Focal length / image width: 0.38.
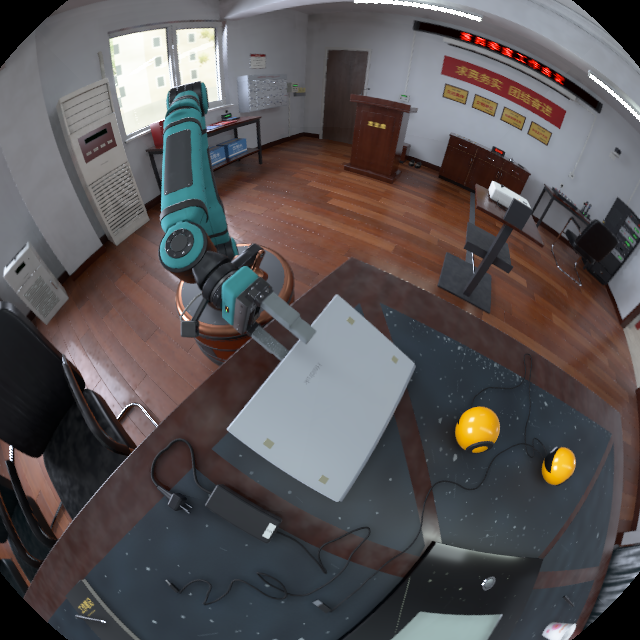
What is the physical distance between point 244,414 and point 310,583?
0.354 meters

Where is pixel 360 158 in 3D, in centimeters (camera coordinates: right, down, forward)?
(54.6, -217.8, 278.8)

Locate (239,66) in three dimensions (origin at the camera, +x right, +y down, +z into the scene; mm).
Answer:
(-1148, -3616, 2012)

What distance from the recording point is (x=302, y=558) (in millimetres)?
289

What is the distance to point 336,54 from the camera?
2511 millimetres

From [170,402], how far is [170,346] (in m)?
0.372

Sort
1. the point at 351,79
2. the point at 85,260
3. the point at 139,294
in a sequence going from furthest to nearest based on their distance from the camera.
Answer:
the point at 351,79
the point at 85,260
the point at 139,294

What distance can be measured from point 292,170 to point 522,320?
10.576ft

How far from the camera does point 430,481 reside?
0.378 m

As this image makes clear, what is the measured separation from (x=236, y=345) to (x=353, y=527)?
0.850 meters

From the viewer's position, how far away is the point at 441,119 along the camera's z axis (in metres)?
2.750

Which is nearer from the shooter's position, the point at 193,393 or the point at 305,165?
the point at 193,393

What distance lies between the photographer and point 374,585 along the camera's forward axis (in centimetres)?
25.2

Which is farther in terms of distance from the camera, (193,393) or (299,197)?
(299,197)

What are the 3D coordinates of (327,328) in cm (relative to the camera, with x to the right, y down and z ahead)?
(1.3, 1.5, 44.2)

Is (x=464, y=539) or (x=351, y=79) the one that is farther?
(x=351, y=79)

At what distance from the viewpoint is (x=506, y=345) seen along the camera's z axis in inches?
22.32

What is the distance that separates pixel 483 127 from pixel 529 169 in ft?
3.400

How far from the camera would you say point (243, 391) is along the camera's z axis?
474 mm

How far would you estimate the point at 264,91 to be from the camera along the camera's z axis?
2.492m

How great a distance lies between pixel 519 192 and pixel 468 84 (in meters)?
1.929

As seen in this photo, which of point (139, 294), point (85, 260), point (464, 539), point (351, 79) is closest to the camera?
point (464, 539)

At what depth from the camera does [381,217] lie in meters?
2.274
